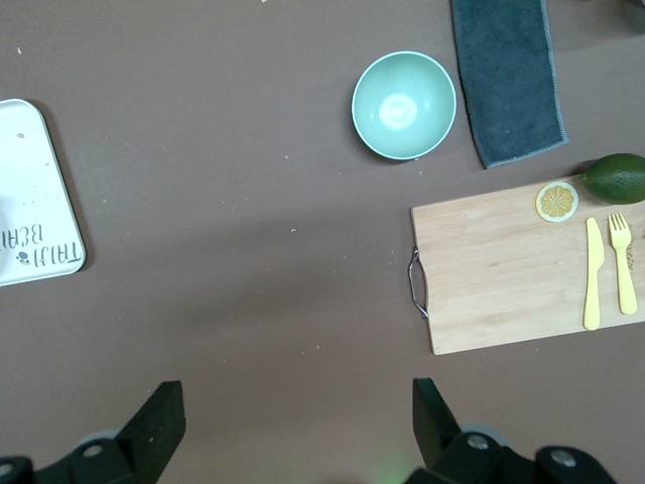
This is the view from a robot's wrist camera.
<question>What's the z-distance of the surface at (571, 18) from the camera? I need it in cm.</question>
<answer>About 52.0 centimeters</answer>
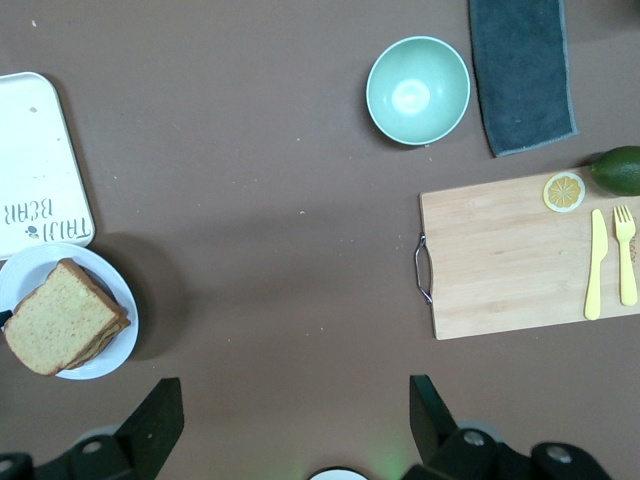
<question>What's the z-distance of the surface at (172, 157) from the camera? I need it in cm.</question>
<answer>About 58.6 centimeters</answer>
